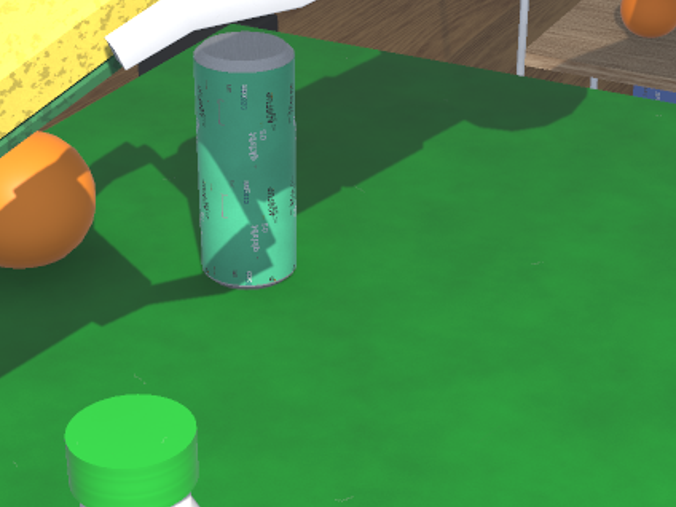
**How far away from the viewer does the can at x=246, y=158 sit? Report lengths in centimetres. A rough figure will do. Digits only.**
79

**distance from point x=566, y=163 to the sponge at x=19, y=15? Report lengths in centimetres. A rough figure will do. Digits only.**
60

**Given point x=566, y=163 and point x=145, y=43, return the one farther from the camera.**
point x=566, y=163

